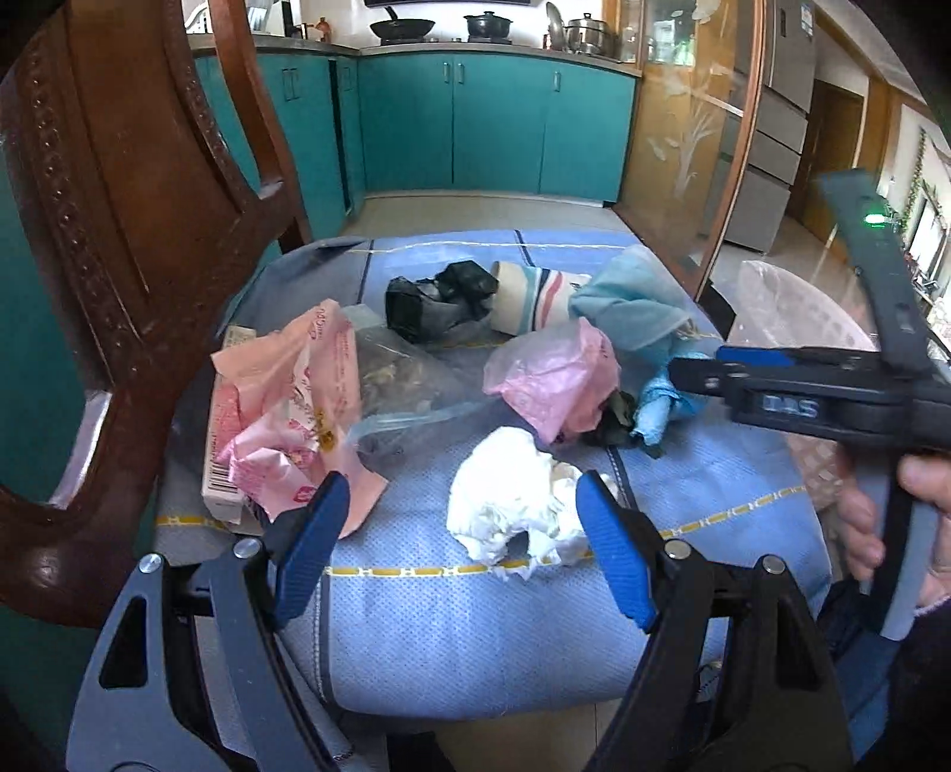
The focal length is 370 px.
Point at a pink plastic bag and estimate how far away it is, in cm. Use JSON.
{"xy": [556, 376], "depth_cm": 16.2}
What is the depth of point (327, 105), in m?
0.916
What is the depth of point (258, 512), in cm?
15.8
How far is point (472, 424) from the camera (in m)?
0.215
